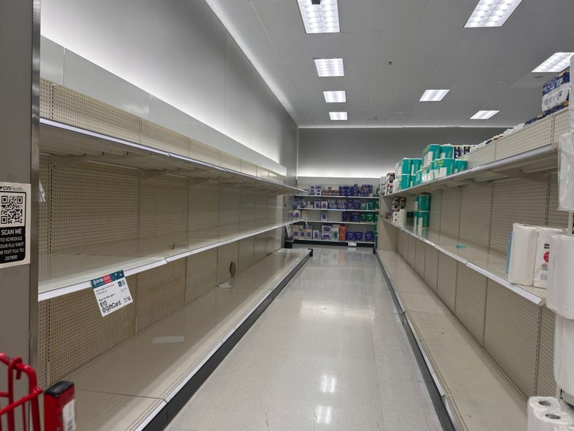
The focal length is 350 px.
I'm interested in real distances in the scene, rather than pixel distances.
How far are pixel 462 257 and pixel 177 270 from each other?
2.35 meters

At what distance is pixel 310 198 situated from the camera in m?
11.2

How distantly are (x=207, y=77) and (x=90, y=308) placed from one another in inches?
127

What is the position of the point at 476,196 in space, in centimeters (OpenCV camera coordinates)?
(178, -18, 332)

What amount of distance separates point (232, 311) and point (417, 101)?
6.79 metres

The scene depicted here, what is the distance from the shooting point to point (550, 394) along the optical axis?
5.98 ft

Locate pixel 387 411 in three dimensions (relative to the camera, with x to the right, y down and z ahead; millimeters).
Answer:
(604, 1179, 2133)

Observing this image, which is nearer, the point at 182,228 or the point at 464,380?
the point at 464,380

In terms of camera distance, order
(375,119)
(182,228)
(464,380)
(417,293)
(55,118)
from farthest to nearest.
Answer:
(375,119)
(417,293)
(182,228)
(464,380)
(55,118)

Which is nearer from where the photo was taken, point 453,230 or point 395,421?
point 395,421

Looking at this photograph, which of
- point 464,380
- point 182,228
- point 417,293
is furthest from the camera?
point 417,293

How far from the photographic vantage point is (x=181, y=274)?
333 cm

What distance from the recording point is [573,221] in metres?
1.32

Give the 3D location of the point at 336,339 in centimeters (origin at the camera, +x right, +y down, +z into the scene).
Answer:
(46, 114, 325)

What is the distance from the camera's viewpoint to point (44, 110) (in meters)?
1.75

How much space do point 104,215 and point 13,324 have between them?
1.43 meters

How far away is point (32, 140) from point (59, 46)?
1.35 metres

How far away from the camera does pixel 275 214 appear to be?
7.94 meters

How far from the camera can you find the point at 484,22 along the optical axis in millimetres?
4590

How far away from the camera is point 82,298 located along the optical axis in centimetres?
211

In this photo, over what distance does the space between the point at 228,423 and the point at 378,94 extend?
282 inches

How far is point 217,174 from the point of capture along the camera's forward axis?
3369 mm

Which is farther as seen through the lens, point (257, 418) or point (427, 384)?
point (427, 384)
